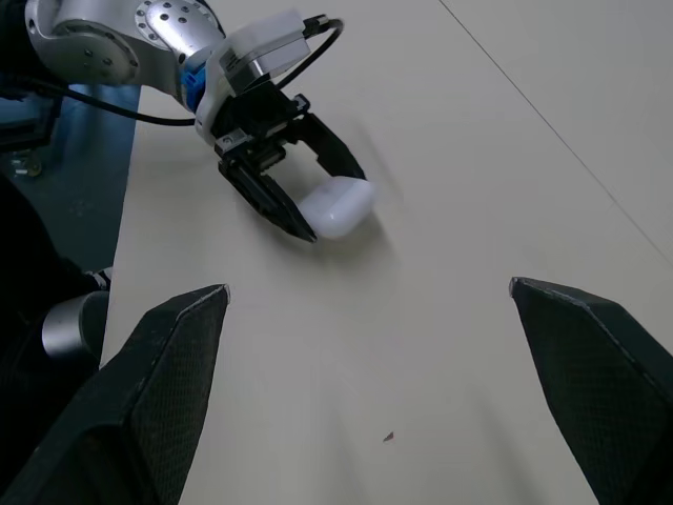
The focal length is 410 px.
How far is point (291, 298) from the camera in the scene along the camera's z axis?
282 mm

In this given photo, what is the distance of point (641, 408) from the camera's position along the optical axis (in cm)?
6.1

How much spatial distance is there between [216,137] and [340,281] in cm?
13.1

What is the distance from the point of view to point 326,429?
230mm

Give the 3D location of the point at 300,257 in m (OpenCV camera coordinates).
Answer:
(-0.028, 0.002, 0.301)

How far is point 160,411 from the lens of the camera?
0.209 ft

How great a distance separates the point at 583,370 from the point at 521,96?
1.316 ft

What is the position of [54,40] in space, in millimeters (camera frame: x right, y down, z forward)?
(-191, -143, 273)

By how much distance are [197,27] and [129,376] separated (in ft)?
0.96

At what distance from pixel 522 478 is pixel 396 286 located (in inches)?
5.19

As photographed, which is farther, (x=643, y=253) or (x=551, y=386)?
(x=643, y=253)

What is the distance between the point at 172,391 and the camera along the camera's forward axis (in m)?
0.07

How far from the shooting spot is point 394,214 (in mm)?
323

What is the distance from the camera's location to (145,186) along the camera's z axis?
0.35 metres

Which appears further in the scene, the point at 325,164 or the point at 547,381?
the point at 325,164

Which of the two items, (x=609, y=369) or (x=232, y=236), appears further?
(x=232, y=236)

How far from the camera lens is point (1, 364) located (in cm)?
32.0

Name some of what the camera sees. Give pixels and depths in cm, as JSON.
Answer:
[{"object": "case", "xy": [342, 205], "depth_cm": 27.2}]
